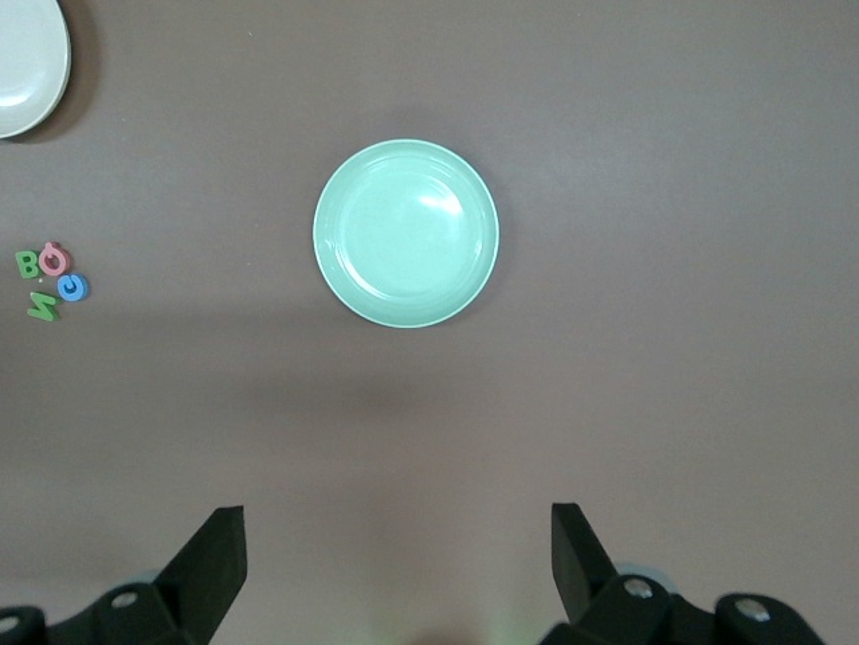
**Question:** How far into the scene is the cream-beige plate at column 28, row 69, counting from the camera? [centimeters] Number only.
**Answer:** 55.9

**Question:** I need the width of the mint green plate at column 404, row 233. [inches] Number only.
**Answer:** 7.8

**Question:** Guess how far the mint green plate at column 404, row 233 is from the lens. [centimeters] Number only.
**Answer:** 57.2

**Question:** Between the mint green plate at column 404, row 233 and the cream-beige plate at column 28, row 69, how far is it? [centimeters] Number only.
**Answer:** 44.3

